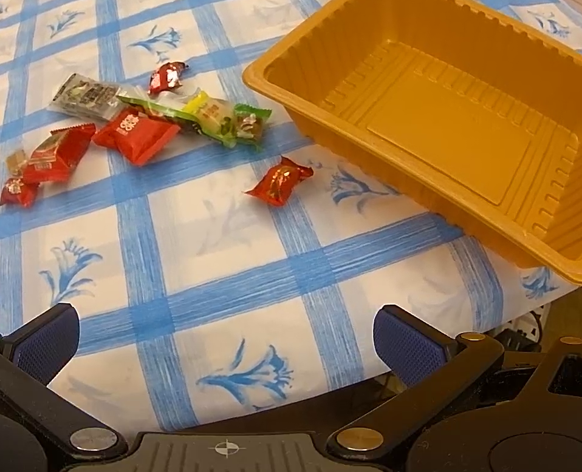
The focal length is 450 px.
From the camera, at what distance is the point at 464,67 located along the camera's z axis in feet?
1.283

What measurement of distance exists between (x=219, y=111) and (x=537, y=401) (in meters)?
0.325

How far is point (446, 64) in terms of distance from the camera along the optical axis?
1.310 feet

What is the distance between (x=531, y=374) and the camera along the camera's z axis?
8.2 cm

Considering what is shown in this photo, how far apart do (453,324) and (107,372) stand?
23.4 cm

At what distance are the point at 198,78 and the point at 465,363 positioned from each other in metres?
0.378

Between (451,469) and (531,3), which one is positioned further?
(531,3)

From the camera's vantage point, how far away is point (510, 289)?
300 millimetres

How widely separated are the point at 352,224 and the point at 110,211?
0.605 feet

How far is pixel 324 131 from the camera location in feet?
1.069

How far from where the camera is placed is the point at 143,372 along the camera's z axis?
27.5cm

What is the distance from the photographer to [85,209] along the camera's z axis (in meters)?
0.335

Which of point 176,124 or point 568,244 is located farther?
point 176,124

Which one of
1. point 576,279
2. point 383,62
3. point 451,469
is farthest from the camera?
point 383,62

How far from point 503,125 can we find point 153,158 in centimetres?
30.4

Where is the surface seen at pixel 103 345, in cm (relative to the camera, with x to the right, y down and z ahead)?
(-12.4, 7.6, 28.2)

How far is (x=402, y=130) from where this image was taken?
362mm

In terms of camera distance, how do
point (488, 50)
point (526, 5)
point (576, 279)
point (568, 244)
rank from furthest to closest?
point (526, 5) > point (488, 50) > point (568, 244) > point (576, 279)

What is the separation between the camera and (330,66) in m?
0.371

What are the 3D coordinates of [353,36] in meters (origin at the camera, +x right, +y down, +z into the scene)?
(0.060, -0.178, 0.379)

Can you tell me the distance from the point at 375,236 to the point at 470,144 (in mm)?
123

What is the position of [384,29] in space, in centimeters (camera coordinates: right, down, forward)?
(9.8, -20.0, 41.0)
